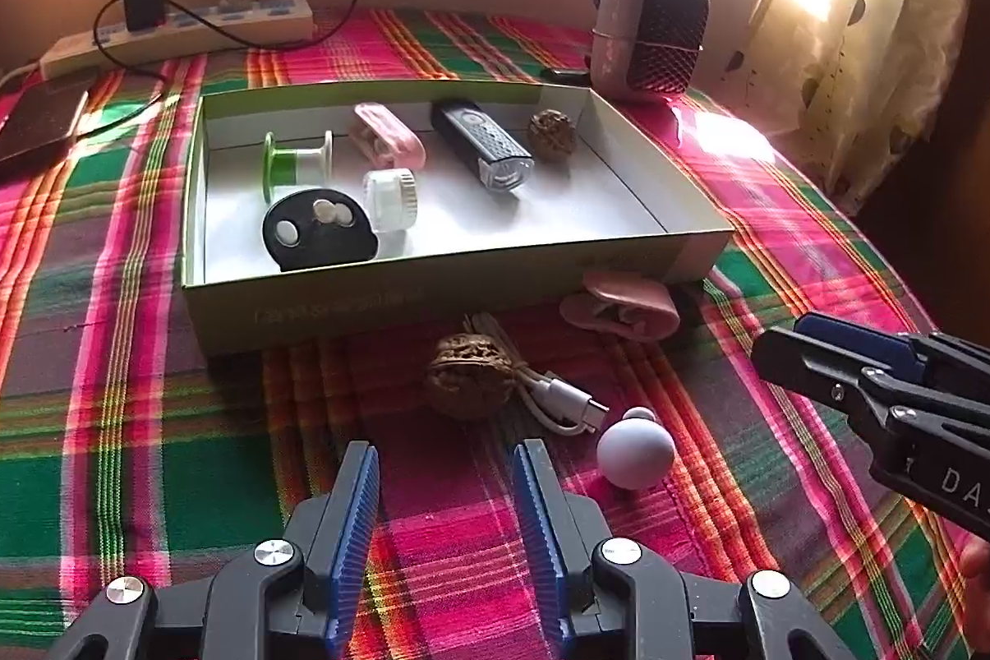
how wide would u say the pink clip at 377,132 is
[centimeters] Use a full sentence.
The pink clip at 377,132 measures 2.6cm across.
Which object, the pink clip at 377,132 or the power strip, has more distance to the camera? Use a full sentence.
Depth comparison of the pink clip at 377,132 and the power strip: the farther is the power strip.
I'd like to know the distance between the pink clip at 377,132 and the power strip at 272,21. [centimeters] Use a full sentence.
As the crow flies, the pink clip at 377,132 to the power strip at 272,21 is 23.8cm.
